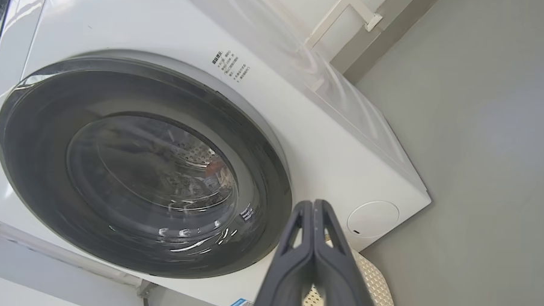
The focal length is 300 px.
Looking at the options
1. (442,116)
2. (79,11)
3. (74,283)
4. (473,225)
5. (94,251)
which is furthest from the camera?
(74,283)

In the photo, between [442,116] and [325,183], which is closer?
[325,183]

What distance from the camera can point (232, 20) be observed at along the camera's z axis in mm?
433

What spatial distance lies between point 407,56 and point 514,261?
30.16 inches

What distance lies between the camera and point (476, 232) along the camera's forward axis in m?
0.445

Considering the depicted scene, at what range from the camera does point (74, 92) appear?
40.3cm

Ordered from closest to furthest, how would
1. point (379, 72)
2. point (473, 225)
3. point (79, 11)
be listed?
point (79, 11)
point (473, 225)
point (379, 72)

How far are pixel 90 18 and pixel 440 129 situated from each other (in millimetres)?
675

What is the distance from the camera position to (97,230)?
1.915 feet

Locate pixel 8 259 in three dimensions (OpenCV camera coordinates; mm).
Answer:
(-1316, 534, 1543)

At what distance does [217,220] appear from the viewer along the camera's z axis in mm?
601

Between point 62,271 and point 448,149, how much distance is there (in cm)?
199.8

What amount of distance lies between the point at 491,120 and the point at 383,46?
611 millimetres

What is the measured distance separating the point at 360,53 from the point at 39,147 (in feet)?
3.189

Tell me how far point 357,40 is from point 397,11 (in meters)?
0.176

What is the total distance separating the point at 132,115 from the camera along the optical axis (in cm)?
44.7

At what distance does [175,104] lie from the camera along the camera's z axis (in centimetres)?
40.6

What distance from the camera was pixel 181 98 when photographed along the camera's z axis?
39.5cm

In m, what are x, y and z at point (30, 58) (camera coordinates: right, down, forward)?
(-0.321, -0.127, 0.419)

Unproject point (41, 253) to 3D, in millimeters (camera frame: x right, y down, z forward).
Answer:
(-1306, 571, 1753)

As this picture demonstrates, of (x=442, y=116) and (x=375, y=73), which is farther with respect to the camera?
(x=375, y=73)

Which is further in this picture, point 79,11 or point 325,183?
point 325,183

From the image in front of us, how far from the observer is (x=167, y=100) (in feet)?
1.322
